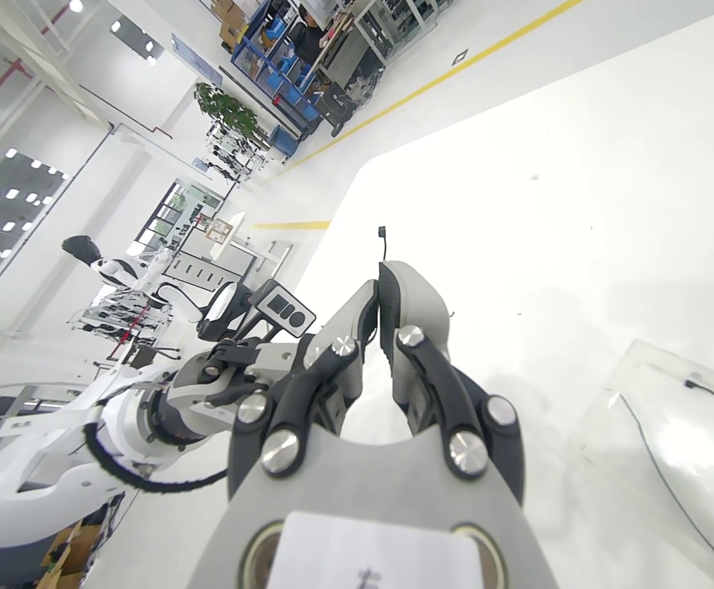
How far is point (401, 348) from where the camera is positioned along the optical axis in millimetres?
86

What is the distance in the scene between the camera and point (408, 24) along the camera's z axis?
3.31m

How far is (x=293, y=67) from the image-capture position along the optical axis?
398.2 centimetres

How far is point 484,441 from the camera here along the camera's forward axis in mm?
67

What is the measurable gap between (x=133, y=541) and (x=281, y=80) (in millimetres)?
5924

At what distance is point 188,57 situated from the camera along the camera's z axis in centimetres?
394.7

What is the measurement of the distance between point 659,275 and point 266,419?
29.3 cm

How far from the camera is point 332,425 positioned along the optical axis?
0.08 metres

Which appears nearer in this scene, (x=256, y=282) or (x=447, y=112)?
(x=447, y=112)

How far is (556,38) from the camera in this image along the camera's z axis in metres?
1.43

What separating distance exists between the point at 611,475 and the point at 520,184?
0.31m

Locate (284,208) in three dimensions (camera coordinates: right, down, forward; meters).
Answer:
(-1.422, -1.008, 3.765)

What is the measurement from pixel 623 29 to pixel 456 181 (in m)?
1.59

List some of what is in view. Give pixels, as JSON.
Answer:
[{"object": "zip tie", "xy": [382, 231]}, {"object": "spare tie", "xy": [693, 384]}, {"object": "clear bag", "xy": [641, 401]}]

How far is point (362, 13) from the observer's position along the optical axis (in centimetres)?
310.1

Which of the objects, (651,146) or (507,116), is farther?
(507,116)

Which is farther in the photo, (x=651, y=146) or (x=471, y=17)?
(x=471, y=17)

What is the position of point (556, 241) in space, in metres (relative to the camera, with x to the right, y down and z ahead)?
(0.193, -0.037, 0.268)
